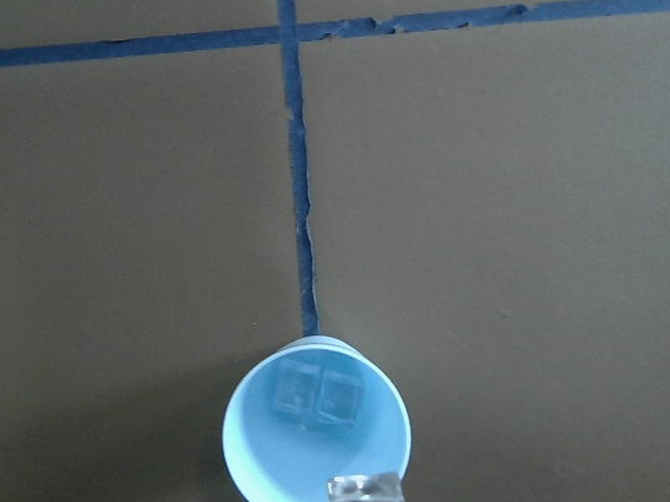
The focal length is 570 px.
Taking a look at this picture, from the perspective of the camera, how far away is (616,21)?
313mm

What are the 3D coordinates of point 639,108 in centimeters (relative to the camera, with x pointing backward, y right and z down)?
(-31.4, 16.6, -7.8)

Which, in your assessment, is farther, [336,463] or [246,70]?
[246,70]

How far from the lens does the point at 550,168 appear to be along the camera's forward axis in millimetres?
314

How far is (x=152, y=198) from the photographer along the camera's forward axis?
0.312 metres

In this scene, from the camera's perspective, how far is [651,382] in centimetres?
31.7

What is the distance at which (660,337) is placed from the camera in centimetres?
31.6

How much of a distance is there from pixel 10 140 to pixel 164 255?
0.354 feet

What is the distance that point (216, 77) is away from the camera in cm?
31.1

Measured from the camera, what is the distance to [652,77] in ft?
1.028

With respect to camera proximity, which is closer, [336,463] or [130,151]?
[336,463]

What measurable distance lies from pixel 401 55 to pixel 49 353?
0.257 metres

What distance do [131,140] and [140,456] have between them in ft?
0.581

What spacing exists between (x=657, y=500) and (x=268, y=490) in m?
0.221

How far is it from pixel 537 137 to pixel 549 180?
2.4cm

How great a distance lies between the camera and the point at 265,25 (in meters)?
0.311

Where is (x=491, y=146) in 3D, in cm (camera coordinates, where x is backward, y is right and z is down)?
(-31.3, 8.6, -5.7)

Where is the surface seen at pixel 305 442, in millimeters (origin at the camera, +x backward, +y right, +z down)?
(-298, -16, 101)

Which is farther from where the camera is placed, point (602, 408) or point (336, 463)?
point (602, 408)

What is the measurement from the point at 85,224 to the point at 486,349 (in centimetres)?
23.4

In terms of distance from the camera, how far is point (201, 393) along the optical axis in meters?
0.315
